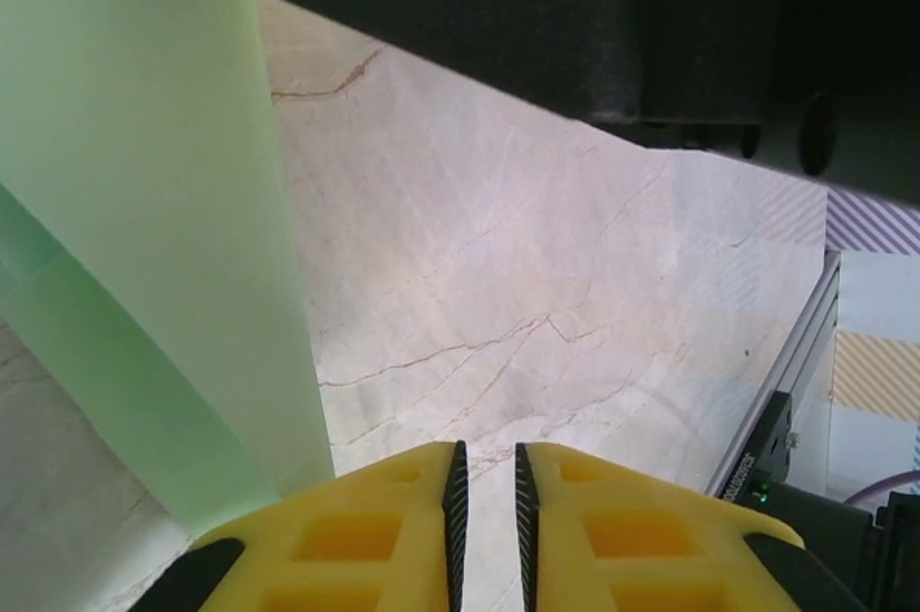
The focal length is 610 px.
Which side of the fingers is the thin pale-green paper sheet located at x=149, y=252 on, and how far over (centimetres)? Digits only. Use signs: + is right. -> -4.5
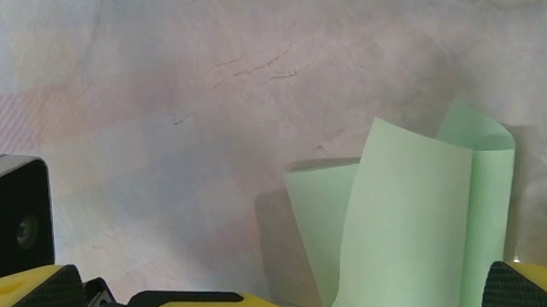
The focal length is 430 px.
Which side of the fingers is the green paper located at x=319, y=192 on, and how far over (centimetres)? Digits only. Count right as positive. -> 1.2
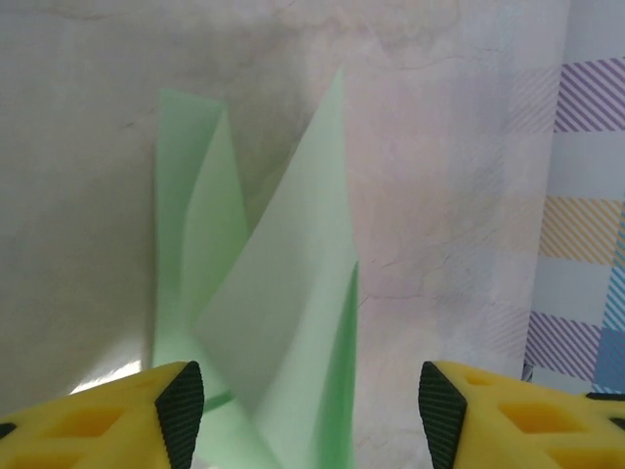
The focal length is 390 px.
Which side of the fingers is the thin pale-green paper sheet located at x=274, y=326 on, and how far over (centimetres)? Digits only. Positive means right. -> -1.2
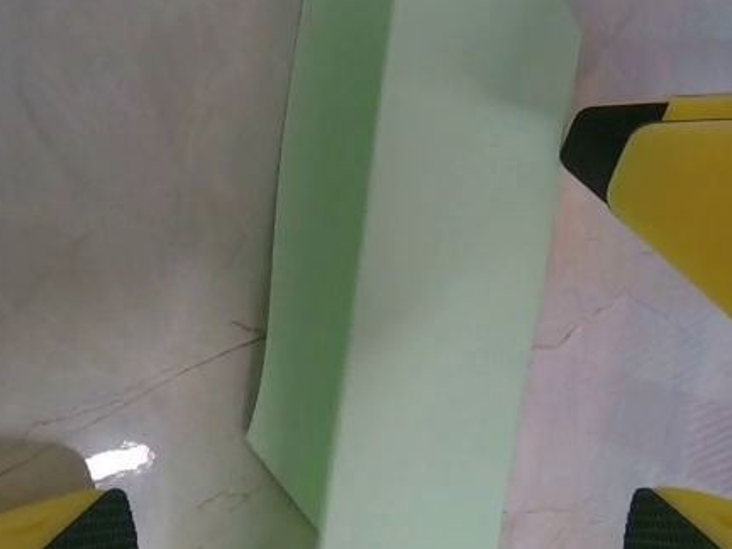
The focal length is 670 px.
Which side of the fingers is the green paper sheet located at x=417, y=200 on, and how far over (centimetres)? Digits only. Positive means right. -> 0.8
